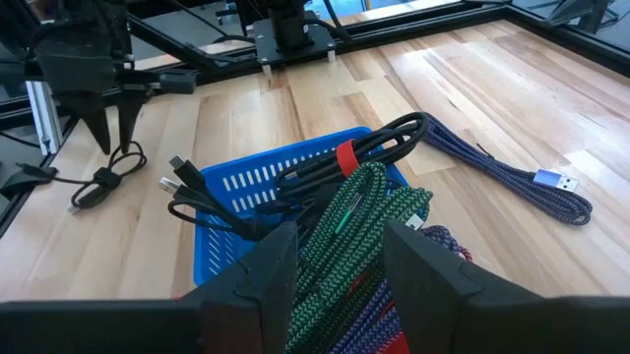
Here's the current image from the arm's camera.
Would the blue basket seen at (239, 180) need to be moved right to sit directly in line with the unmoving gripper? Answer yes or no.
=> yes
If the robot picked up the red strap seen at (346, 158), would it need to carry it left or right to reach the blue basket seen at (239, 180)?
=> left
